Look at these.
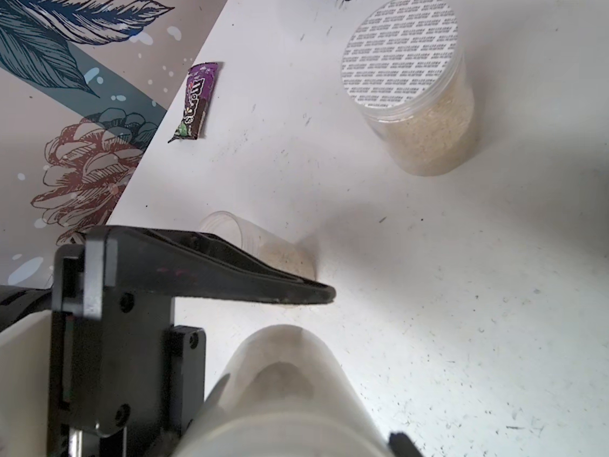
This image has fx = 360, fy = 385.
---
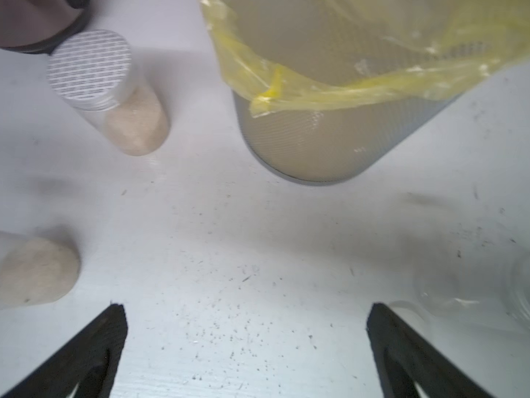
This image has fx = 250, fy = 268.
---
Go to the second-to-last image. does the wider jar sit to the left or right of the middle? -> Right.
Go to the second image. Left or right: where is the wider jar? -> Left.
